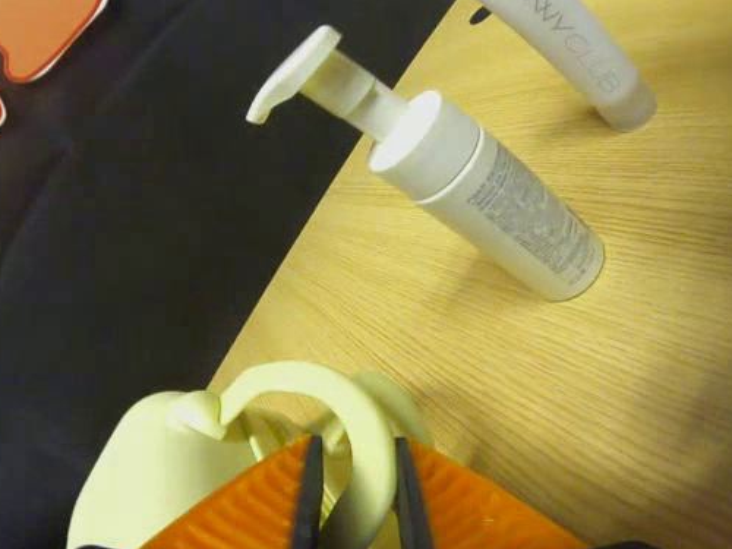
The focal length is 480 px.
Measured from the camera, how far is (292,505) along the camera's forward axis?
102mm

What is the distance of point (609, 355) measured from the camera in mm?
209

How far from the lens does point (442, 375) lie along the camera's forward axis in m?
0.297

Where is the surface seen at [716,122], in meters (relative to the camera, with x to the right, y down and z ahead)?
(0.207, -0.097, 0.204)

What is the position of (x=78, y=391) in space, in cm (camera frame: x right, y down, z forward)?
(-39.5, 19.0, 54.4)

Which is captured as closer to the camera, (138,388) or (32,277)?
(32,277)

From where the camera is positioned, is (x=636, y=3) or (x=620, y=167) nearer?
(x=620, y=167)

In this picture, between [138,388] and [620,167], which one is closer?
[620,167]

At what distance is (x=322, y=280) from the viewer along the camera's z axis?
0.507m

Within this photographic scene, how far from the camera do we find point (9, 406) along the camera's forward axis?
0.488m

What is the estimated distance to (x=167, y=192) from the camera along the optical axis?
54.4 centimetres

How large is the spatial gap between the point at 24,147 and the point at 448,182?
1.697 feet

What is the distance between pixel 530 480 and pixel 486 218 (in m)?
0.148

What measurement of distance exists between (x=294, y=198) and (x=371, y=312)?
300 mm

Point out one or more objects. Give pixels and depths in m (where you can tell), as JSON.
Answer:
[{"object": "white tube", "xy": [545, 19], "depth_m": 0.201}, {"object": "white pump bottle", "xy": [477, 192], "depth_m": 0.187}, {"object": "small suitcase", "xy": [148, 457]}]

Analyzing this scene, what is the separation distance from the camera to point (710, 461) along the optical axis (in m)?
0.139

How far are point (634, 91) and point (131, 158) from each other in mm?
531

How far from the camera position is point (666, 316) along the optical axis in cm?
19.2
